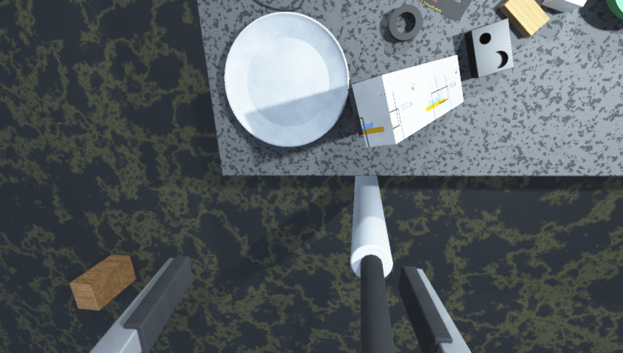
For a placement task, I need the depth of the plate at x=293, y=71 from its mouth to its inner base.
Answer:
approx. 18 mm
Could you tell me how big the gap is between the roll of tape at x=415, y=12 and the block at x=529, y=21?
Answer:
approx. 121 mm
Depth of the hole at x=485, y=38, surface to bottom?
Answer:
approx. 25 mm
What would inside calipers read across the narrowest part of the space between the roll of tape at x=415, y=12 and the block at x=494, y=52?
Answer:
approx. 74 mm
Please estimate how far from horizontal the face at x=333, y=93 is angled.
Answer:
approx. 24°
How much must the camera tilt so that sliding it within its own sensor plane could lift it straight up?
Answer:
approx. 70°
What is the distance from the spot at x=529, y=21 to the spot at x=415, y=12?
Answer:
approx. 173 mm
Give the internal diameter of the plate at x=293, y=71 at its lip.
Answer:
approx. 232 mm
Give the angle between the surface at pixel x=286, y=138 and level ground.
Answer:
approx. 28°
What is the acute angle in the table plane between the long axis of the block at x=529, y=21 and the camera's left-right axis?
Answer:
approx. 43°
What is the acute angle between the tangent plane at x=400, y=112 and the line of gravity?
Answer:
approx. 34°
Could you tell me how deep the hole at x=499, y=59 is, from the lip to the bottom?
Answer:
approx. 10 mm
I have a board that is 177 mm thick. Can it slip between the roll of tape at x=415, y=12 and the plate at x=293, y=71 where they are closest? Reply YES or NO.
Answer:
NO
